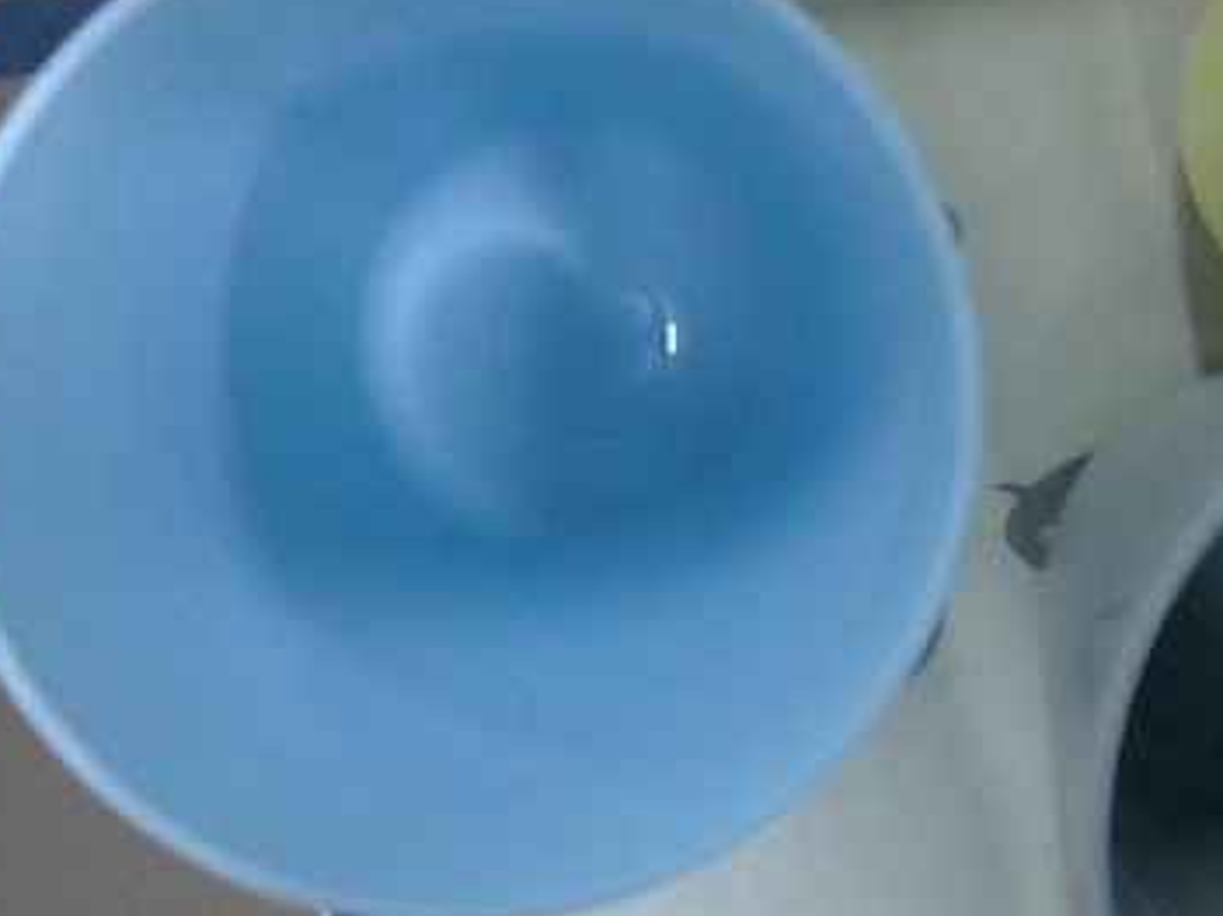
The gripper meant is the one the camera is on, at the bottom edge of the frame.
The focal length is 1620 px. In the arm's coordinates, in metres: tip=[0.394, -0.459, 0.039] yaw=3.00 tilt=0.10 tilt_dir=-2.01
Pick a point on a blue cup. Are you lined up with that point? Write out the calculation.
Blue cup: at (451, 381)
Spot straight below the gripper: (889, 773)
Offset right in the picture ~ -0.052 m
Offset up in the picture ~ 0.051 m
Picture right, in the arm's axes = (cos(yaw), sin(yaw)) = (cos(3.00), sin(3.00)) = (-0.990, 0.141)
Picture up, in the arm's axes = (-sin(yaw), cos(yaw)) = (-0.141, -0.990)
Move = offset right * picture right + offset up * picture up = -0.052 * (-0.990, 0.141) + 0.051 * (-0.141, -0.990) = (0.044, -0.058) m
Target = tip + move = (0.394, -0.459) + (0.044, -0.058) = (0.438, -0.517) m
Length of the move = sqrt(0.044**2 + (-0.058)**2) = 0.073 m
Lined up (within 0.02 m)? 0.073 >= 0.02, so no
